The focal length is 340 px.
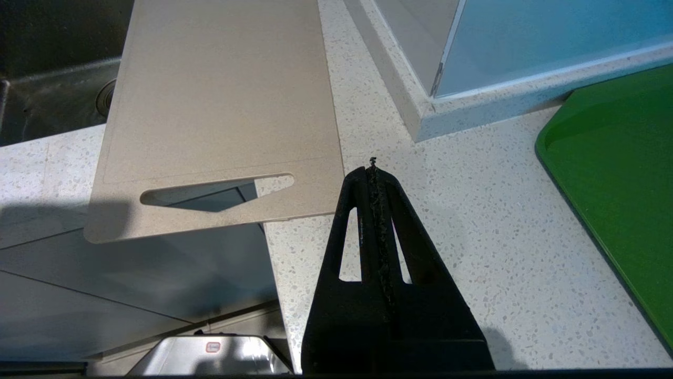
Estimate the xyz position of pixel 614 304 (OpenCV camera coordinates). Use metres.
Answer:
(0.234, 0.095, 0.282)

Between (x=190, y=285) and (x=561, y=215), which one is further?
(x=190, y=285)

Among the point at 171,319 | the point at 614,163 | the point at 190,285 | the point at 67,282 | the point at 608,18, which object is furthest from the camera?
the point at 171,319

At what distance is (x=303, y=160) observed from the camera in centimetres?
35.0

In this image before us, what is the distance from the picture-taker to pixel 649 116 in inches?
14.39

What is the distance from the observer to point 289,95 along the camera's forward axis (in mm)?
386

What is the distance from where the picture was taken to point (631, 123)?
36.2 cm

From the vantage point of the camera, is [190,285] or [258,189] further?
[190,285]

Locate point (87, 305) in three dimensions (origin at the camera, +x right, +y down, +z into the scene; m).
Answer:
(-0.465, 0.213, 0.628)

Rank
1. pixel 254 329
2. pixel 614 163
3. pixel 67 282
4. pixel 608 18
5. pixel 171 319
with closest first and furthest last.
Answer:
pixel 608 18 → pixel 614 163 → pixel 67 282 → pixel 171 319 → pixel 254 329

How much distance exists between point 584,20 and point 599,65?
3.41 inches

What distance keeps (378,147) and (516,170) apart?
0.141 m

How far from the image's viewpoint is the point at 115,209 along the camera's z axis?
334 mm

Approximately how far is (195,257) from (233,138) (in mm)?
252

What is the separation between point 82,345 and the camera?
0.922 m

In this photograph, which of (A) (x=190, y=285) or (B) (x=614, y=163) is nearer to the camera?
(B) (x=614, y=163)

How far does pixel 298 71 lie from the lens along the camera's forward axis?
1.315 ft

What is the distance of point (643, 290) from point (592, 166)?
124 mm

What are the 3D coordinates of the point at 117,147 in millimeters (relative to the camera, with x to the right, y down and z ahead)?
(-238, -48, 365)

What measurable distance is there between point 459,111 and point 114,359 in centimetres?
135.9

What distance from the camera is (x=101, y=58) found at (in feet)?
2.417

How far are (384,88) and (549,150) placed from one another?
0.618ft

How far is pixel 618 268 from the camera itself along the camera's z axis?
0.286 metres
